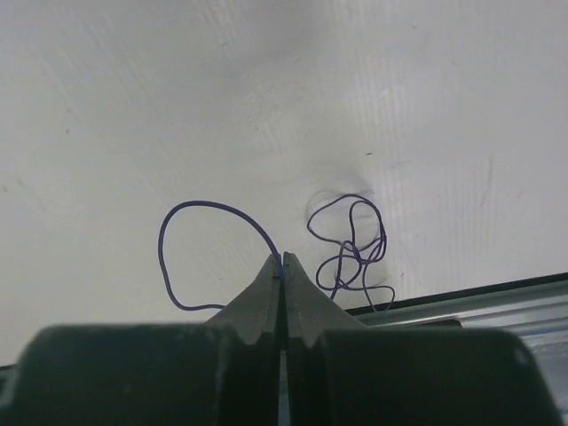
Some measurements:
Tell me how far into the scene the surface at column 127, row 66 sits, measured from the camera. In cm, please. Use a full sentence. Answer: The distance from the camera to the surface at column 127, row 66 is 21.2 centimeters.
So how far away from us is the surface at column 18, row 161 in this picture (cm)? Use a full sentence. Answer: Looking through the camera, the surface at column 18, row 161 is about 25.7 centimeters away.
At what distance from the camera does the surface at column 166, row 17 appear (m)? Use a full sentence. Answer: Looking through the camera, the surface at column 166, row 17 is about 0.195 meters away.
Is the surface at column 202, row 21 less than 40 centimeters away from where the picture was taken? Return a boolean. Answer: true
